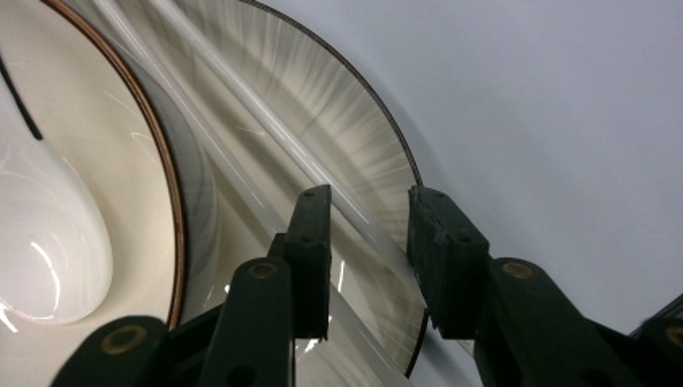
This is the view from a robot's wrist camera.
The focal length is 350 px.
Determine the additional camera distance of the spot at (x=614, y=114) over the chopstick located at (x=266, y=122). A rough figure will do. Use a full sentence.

The depth gap between the chopstick located at (x=266, y=122) and the farther spot at (x=614, y=114) is 3 centimetres.

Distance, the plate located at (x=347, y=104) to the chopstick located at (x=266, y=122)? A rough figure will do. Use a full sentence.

The distance separating the plate located at (x=347, y=104) and the chopstick located at (x=266, y=122) is roughly 3 centimetres.

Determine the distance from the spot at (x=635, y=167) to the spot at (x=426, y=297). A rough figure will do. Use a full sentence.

A straight line from the spot at (x=635, y=167) to the spot at (x=426, y=297) would be 13 centimetres long.

